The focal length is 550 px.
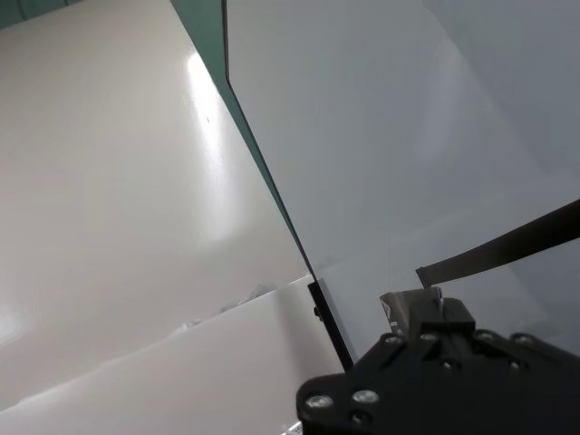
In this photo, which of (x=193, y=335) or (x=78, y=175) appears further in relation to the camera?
(x=78, y=175)

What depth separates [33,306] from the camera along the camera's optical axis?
123.0 centimetres

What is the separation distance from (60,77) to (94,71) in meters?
0.094

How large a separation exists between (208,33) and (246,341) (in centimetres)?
94.0

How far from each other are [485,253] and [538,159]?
9.0cm

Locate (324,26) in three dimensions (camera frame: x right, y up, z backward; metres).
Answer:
(0.022, 0.164, -0.458)

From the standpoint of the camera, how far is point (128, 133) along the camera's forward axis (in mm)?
1413

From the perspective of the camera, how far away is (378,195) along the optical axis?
488mm

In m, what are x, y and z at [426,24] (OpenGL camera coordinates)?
(0.073, 0.115, -0.316)

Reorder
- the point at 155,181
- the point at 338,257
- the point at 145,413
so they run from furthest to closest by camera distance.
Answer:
the point at 155,181, the point at 145,413, the point at 338,257

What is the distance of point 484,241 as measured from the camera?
344 millimetres

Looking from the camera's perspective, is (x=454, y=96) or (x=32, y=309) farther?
(x=32, y=309)

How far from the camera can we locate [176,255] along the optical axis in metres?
1.260

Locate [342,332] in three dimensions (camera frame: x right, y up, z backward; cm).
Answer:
(7.0, -17.0, -87.2)

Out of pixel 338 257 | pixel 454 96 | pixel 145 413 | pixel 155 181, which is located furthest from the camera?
pixel 155 181

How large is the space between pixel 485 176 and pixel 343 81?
18.6 centimetres

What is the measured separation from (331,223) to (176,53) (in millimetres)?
1027

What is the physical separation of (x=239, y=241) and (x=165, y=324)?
0.245 meters

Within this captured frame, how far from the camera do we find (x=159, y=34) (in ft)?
5.067

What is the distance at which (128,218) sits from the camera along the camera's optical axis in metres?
1.308

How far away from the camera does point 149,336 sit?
118.3 centimetres

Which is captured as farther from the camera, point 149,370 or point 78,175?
point 78,175

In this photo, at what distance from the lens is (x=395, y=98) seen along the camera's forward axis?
0.387m
